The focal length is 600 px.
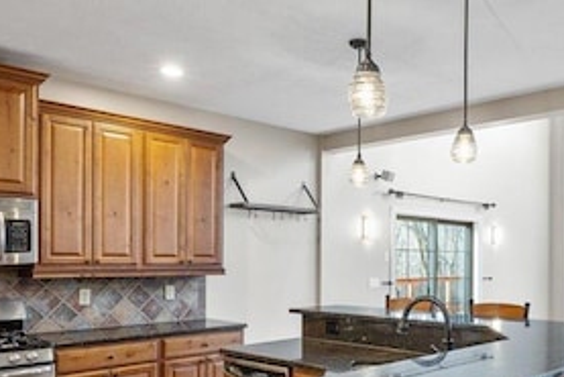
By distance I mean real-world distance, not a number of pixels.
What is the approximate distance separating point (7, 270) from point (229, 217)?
172cm

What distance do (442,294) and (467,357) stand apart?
18.6 feet

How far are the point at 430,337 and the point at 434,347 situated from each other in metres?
0.08

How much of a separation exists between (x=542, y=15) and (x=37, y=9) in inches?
102

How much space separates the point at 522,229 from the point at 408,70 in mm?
5482

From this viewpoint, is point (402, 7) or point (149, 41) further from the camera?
point (149, 41)

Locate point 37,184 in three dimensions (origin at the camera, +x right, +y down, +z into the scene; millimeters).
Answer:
(-1473, 4, 4259)

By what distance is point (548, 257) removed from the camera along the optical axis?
9001mm

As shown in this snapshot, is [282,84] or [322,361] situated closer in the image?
[322,361]

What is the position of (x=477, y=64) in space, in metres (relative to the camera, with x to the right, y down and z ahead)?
(1.28, -0.81, 3.86)

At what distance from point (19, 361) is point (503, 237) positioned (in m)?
6.47

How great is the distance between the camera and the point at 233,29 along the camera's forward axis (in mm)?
3617

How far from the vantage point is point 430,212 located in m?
7.36

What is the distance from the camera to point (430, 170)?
7361mm

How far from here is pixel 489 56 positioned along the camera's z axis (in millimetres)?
3690

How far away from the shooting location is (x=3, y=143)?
4.12 metres

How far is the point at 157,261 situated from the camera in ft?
15.5

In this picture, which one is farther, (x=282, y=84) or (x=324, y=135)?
(x=324, y=135)

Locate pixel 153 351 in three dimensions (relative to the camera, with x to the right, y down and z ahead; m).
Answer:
(-0.85, 1.14, 4.37)

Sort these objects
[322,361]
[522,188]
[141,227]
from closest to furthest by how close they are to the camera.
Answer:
[322,361], [141,227], [522,188]

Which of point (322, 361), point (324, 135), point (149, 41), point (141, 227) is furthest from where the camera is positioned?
point (324, 135)

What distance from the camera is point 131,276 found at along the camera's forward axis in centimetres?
462

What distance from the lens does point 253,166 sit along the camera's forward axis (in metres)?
5.71
